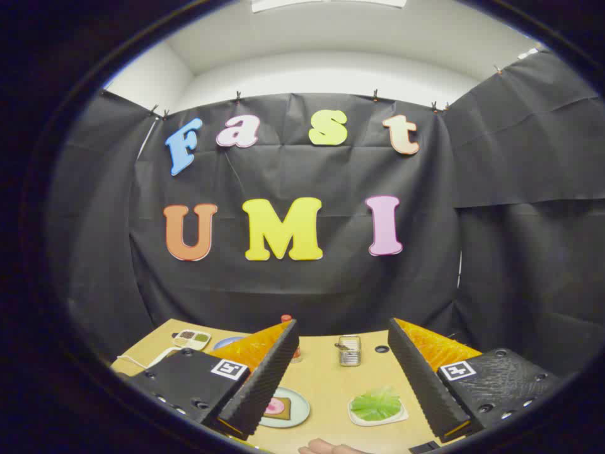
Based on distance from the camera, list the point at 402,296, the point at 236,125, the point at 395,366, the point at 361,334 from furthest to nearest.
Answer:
the point at 236,125
the point at 402,296
the point at 361,334
the point at 395,366

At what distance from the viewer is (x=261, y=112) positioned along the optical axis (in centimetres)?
95.6

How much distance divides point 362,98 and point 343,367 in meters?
1.542

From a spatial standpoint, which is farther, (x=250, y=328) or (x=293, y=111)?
(x=293, y=111)

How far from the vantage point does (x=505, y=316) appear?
425mm

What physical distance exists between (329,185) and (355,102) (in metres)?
0.652

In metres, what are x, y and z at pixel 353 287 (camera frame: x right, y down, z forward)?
(0.224, 0.319, 0.874)

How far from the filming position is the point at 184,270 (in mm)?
891

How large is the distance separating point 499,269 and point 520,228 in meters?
0.234

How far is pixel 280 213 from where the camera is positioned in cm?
91.6

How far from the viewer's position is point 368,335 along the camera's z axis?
2.298ft

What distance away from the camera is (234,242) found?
2.987 ft

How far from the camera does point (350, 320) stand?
86.4cm

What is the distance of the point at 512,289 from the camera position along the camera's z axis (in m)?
0.434

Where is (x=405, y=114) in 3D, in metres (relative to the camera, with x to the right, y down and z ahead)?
(0.580, -0.810, 0.940)

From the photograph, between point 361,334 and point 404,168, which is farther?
point 404,168

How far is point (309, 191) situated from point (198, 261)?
26.22 inches

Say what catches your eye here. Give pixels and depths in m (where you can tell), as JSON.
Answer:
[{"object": "bread slice", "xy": [287, 407]}, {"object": "wooden table", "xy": [328, 378], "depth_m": 0.450}]
